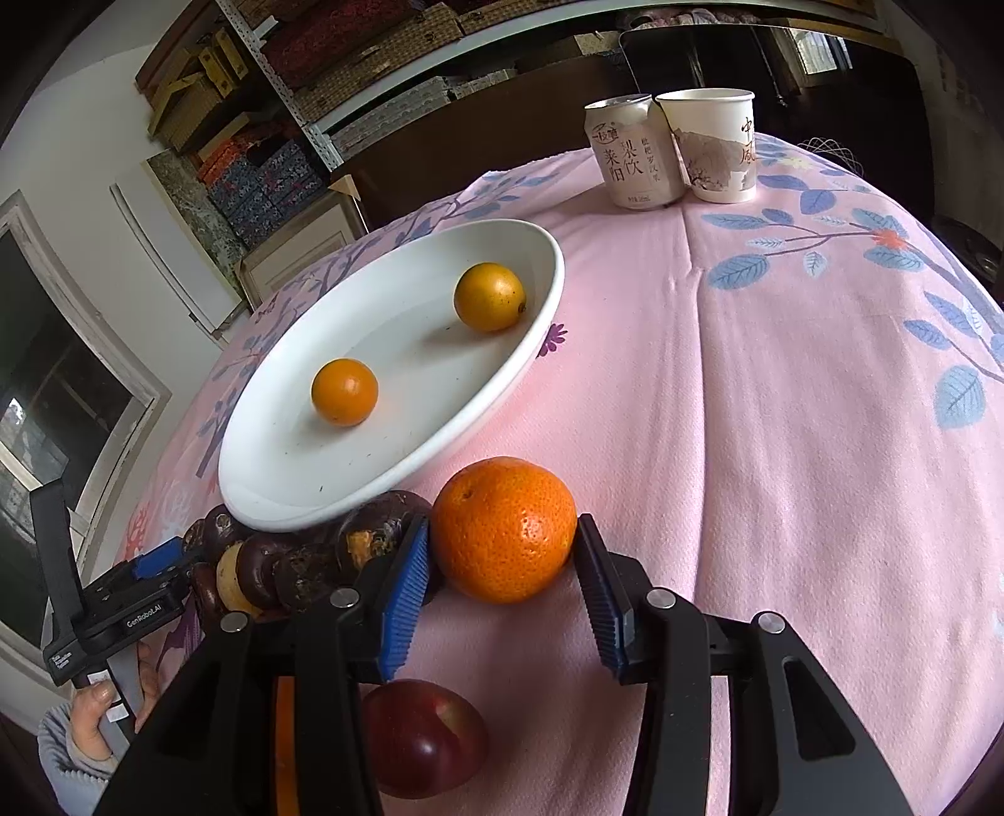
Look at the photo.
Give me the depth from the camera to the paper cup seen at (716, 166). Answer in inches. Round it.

Around 7 in.

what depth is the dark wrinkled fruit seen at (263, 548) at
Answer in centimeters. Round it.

Somewhere near 14 cm.

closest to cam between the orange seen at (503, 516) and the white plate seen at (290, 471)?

I'd say the orange.

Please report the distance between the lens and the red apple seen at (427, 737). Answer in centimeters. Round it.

It's about 7 cm away.

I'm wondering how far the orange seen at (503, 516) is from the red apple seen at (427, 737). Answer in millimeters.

Best guess: 65 mm.

